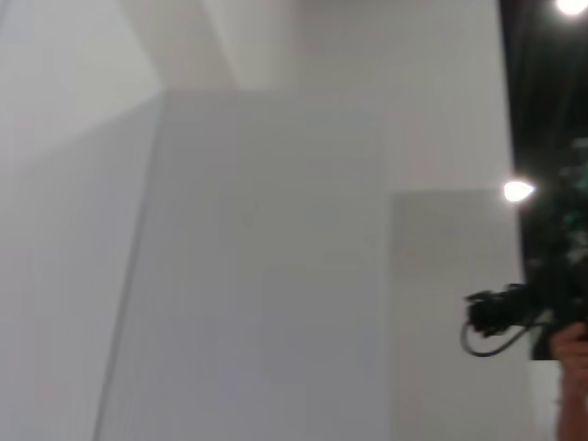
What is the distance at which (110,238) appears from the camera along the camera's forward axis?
2.970ft

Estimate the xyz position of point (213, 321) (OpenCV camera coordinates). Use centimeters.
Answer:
(-11.5, 14.4, 91.8)

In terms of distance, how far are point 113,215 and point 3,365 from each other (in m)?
0.29

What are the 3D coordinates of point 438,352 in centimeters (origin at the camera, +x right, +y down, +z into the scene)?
(39.9, 36.4, 178.1)

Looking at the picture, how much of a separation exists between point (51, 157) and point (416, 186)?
1440 millimetres

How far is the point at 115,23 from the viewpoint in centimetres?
95.0

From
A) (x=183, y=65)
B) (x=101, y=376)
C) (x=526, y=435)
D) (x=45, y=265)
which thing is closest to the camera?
(x=45, y=265)

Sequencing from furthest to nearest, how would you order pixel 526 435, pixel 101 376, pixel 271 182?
pixel 526 435
pixel 271 182
pixel 101 376

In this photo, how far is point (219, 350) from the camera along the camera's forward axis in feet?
2.94

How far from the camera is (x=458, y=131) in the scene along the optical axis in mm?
2123

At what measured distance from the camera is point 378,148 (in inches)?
41.22

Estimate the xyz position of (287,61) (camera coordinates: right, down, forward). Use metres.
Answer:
(-0.021, -0.540, 2.207)

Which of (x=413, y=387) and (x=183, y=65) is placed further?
(x=413, y=387)

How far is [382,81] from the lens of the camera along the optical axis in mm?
2263

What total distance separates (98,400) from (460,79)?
1749 millimetres

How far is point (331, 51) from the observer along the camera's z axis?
7.733 feet

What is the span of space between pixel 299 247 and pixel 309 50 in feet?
5.10

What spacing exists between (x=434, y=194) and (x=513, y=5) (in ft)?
7.19

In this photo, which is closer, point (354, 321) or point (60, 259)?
point (60, 259)

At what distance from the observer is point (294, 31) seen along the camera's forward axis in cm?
232.4

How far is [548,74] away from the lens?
4001 mm

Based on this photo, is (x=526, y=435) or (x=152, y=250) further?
(x=526, y=435)

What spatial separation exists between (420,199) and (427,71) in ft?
1.67
